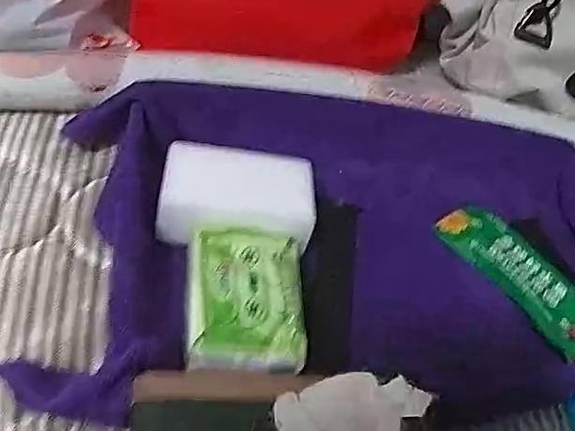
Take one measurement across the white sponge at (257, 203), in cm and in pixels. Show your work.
Actual size ≈ 8.0 cm
Opposite edges: (160, 190), (314, 212)
Size in pixels = √((314 - 160)² + (212 - 190)²) = 156 px
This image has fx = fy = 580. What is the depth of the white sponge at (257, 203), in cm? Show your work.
Distance = focal length · actual size / size in pixels = 580 · 8.0 / 156 = 29.7 cm
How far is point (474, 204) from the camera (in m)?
0.391
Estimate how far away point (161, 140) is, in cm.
32.1
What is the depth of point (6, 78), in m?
0.300
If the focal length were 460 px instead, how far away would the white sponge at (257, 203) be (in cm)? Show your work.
Distance = focal length · actual size / size in pixels = 460 · 8.0 / 156 = 23.6 cm
